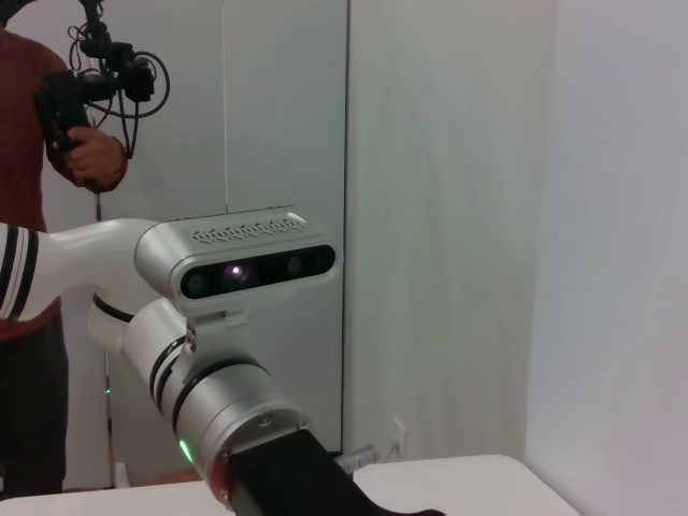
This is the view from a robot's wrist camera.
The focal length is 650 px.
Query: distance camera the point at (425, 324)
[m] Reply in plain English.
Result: Roughly 1.60m from the viewpoint.
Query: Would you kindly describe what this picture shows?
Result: A silver and white robot arm with a camera mounted on it reaches over a white table, while a person in a reddish top stands behind it holding a black device with cables.
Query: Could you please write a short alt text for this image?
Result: A robot arm with a mounted camera above a white table, with a person standing in the background.
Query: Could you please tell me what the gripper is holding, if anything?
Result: The gripper doesn't appear to be holding anything that can be seen.
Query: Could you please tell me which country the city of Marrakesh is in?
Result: Morocco
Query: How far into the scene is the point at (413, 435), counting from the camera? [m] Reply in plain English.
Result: 1.71m or so.
